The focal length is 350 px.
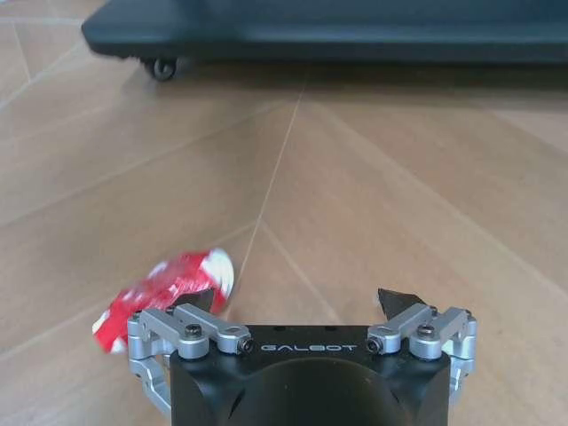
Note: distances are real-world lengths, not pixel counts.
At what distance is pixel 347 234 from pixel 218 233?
0.358ft

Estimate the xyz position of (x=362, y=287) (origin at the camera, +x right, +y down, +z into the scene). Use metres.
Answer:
(0.061, 0.054, 0.257)

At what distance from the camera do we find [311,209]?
0.31 metres

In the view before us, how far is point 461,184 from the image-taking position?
0.31 meters

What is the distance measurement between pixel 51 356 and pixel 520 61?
18.39 inches

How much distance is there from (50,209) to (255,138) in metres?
0.21

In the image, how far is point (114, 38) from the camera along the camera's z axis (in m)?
0.39

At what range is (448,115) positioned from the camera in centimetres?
37.5

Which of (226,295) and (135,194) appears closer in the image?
(226,295)

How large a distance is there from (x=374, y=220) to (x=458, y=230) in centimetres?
6.7

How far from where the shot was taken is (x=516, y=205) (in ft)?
0.96

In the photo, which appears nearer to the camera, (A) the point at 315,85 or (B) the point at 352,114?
(B) the point at 352,114

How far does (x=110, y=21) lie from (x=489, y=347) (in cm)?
47.9

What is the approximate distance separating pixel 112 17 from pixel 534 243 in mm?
484

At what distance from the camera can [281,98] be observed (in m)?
0.42

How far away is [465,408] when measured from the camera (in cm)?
20.3

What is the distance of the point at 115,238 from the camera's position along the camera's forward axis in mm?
305

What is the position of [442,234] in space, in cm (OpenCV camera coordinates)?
(13.2, 1.6, 28.1)

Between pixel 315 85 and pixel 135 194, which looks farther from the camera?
pixel 315 85

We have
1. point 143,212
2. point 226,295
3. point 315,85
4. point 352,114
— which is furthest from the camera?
point 315,85

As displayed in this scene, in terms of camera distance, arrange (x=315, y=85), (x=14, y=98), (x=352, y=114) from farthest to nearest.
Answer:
(x=14, y=98) > (x=315, y=85) > (x=352, y=114)

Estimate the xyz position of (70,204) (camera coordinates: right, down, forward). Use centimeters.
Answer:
(-20.3, -1.0, 33.6)

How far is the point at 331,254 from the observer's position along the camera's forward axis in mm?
278
